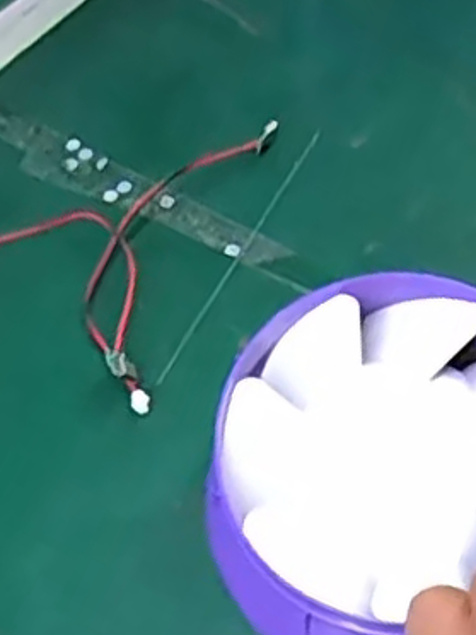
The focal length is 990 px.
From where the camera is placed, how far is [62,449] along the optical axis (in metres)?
0.36

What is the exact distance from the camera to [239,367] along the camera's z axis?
12.66 inches

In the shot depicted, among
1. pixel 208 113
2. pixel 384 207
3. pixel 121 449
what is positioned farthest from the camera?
pixel 208 113

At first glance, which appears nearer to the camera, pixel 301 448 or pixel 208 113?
pixel 301 448

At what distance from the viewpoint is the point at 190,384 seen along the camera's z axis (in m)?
0.38

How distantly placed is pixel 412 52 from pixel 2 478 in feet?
0.85

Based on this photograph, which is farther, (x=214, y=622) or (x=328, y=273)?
(x=328, y=273)

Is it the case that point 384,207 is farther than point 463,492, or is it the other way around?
point 384,207

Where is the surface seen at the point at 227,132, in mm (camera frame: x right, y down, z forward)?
(-5, -83, 441)

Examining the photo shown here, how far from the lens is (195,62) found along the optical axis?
1.534 feet

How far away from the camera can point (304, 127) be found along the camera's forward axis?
43.0 centimetres

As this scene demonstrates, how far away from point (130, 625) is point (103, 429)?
0.07 metres

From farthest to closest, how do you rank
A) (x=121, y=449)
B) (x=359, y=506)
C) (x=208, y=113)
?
(x=208, y=113), (x=121, y=449), (x=359, y=506)

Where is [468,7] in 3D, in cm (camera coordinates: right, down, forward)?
(11.3, -15.2, 46.8)

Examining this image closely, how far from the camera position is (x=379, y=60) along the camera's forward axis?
0.45 meters

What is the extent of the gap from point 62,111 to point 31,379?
136mm

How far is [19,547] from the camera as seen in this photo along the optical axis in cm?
34.8

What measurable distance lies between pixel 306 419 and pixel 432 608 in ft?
0.26

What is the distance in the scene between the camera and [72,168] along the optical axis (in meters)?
0.43

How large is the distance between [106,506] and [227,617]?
0.186 feet

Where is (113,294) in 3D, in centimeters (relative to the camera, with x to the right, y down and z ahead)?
(-4.8, -0.9, 39.1)

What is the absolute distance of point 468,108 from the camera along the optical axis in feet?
1.40
